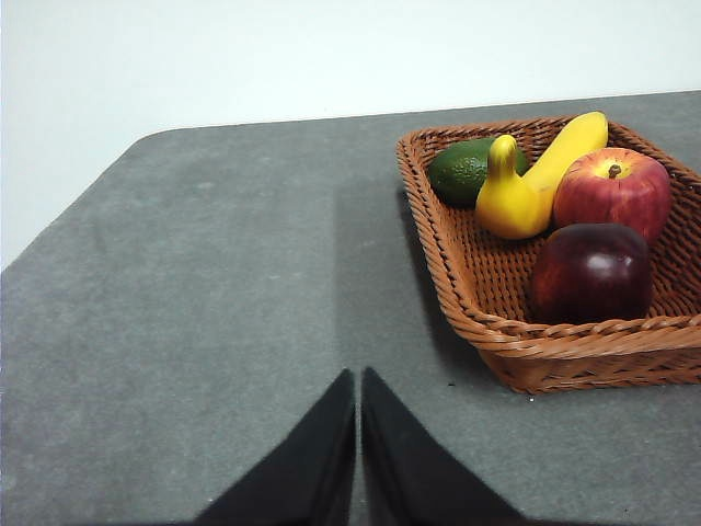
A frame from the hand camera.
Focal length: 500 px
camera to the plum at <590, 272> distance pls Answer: about 25.2 cm
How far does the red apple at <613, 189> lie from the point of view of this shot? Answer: about 30.7 cm
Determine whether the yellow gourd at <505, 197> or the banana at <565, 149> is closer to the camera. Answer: the yellow gourd
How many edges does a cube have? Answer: Twelve edges
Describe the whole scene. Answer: A brown basket holding several pieces of fruit or produce, in green, yellow, red and dark purple, sits on the right side of a gray surface. The rest of the surface is empty, with a plain white background behind it. Two dark, pointed gripper fingers reach in from the bottom edge.
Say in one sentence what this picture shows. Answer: A gripper's dark fingers point toward a gray tabletop where a basket of colorful produce sits to the right.
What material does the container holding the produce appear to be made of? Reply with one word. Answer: Wicker
